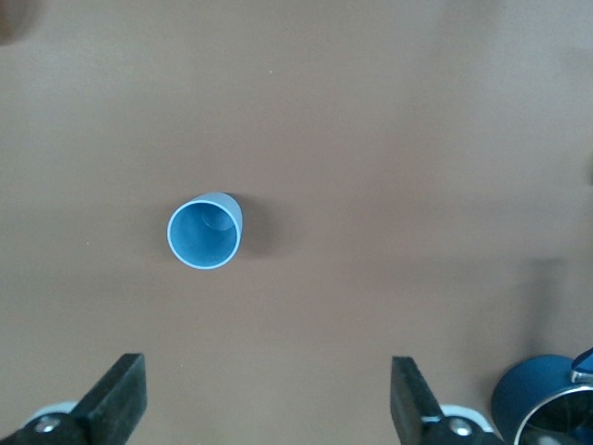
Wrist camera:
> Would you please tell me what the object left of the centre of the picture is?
It is a light blue cup.
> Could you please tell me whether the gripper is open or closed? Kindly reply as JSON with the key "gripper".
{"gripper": "open"}
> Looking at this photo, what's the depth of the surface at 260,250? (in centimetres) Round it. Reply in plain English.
Close to 57 cm.
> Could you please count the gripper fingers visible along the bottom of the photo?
There are two gripper fingers visible.
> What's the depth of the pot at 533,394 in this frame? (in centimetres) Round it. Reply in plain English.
55 cm.
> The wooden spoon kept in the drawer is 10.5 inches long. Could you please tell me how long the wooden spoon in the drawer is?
10.5 inches
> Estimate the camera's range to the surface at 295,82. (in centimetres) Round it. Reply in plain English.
The depth is 51 cm.
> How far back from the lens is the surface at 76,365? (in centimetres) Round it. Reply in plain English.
Estimated at 62 cm.
